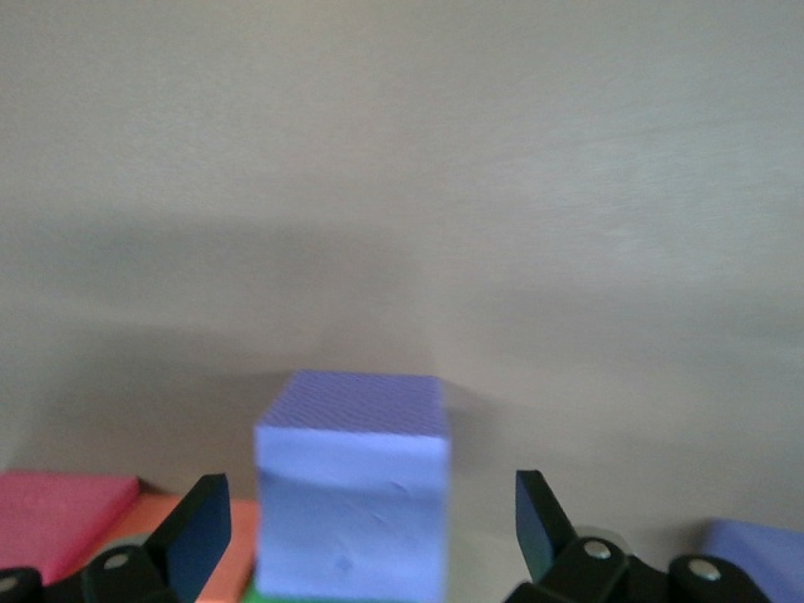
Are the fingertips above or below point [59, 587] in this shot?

above

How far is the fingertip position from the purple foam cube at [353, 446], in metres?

0.02

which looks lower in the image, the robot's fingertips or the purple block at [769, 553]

the purple block at [769, 553]

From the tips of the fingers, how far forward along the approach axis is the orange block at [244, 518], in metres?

0.04

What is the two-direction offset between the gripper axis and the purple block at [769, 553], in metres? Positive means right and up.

(0.16, -0.05)

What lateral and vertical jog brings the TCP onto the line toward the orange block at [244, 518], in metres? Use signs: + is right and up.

(-0.06, -0.04)

